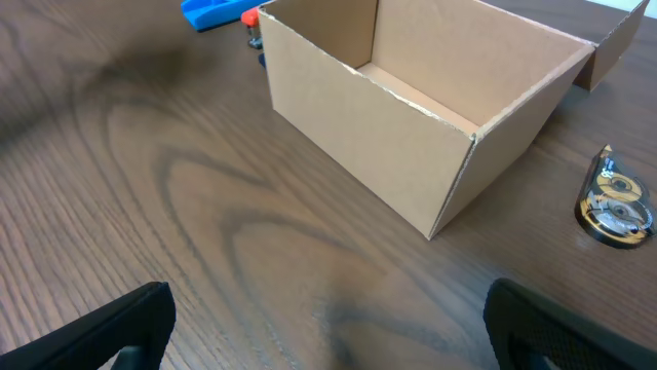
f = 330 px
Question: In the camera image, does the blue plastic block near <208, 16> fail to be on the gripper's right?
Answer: yes

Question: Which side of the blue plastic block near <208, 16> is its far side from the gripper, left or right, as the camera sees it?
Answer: left

